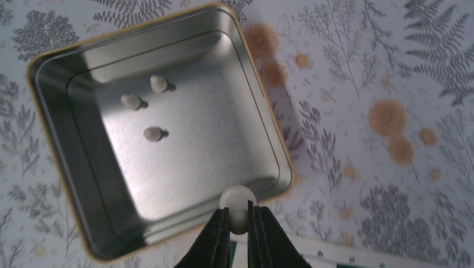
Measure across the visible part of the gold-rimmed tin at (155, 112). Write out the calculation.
True size: about 19.0 cm
Opposite edges: (126, 29), (195, 226)
Size in the image = sqrt((195 - 126)^2 + (226 - 29)^2) = 209 px
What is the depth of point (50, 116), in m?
0.200
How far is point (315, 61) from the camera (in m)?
0.275
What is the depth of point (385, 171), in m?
0.274
